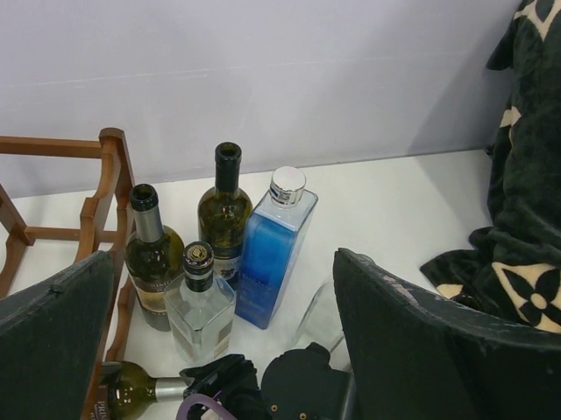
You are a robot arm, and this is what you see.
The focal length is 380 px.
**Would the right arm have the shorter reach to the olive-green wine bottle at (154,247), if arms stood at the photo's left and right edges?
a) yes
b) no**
b

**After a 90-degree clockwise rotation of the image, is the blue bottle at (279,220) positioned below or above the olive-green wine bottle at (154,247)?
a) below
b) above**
a

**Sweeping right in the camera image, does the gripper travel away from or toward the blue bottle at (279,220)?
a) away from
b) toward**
b

